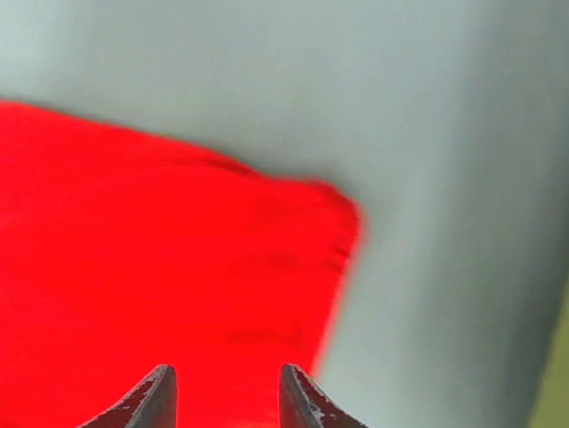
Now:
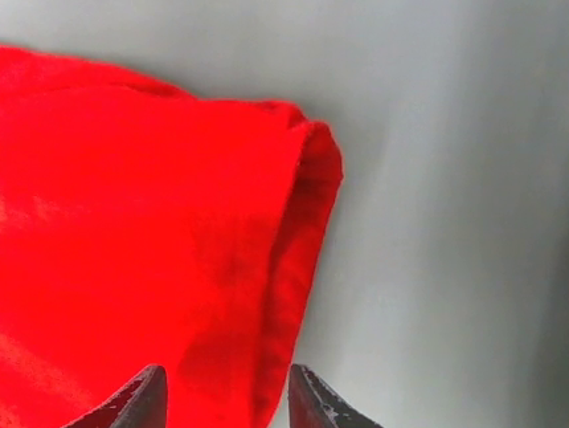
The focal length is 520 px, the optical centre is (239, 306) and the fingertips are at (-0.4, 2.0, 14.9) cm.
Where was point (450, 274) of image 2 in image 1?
[441, 316]
